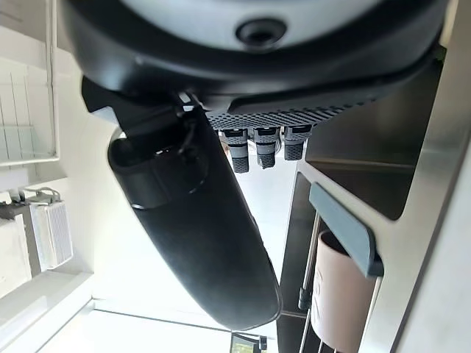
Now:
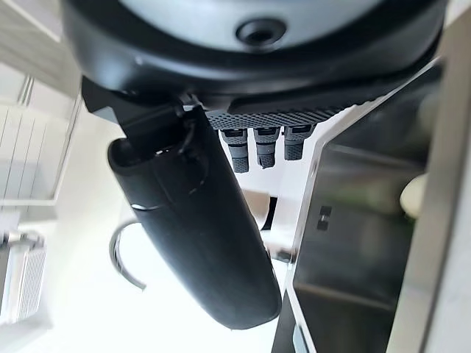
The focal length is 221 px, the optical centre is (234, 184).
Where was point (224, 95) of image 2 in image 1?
on the gripper
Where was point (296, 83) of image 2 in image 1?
on the gripper
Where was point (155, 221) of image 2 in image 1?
on the gripper
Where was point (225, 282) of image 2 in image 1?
on the gripper
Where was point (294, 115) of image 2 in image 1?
on the gripper
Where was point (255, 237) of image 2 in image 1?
on the gripper
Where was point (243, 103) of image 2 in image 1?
on the gripper
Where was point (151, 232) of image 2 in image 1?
on the gripper
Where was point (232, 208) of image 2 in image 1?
on the gripper
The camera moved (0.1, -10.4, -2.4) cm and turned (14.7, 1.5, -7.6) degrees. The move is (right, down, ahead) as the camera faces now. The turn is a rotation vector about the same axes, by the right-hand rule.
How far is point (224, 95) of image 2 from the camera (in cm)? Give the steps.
Same point in image 1: it moves with the camera, so can't triangulate
Estimated depth ~ 5.8 cm
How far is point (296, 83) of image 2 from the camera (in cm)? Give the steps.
Same point in image 1: it moves with the camera, so can't triangulate
Estimated depth ~ 5.5 cm
